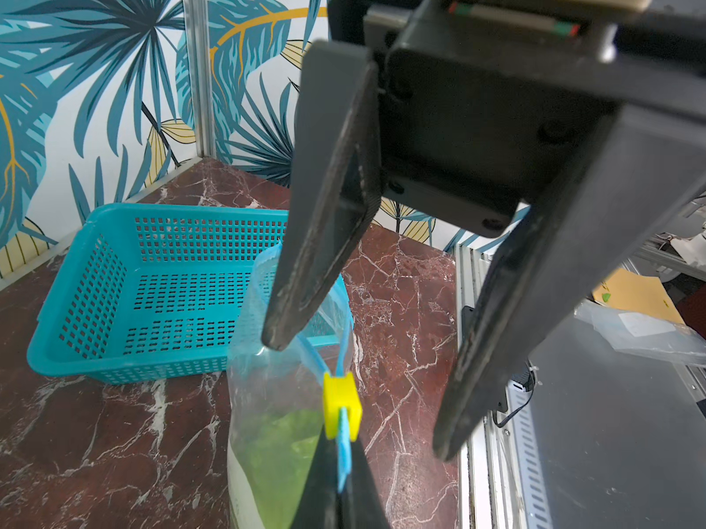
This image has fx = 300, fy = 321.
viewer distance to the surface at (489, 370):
3 inches
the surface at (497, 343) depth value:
3 inches
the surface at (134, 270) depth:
19 inches
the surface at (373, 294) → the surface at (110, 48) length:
25 inches
